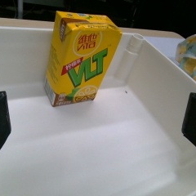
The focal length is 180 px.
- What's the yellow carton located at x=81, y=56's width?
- 7.2 cm.
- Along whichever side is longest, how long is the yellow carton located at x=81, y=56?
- 10.9 cm.
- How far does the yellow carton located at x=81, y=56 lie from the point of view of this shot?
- 19.1 cm.
